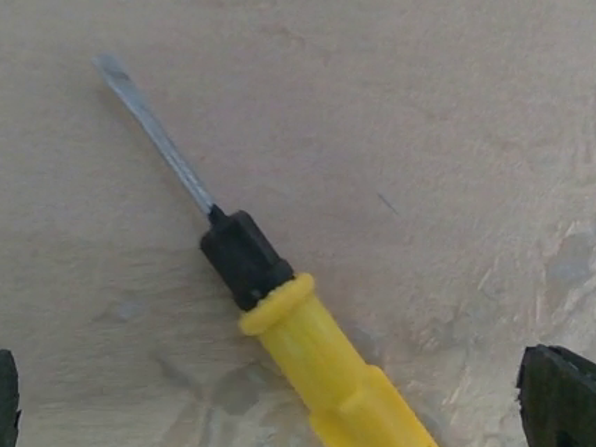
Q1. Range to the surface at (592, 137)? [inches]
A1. Roughly 6.4 in.

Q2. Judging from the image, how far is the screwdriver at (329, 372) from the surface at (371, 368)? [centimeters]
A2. Roughly 1.2 cm.

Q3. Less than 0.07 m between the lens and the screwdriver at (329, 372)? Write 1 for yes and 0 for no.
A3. 0

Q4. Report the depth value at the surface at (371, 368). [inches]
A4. Roughly 4.9 in.

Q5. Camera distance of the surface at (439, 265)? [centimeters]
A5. Roughly 14.1 cm.

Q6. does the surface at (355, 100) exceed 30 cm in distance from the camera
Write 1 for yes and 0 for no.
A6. 0

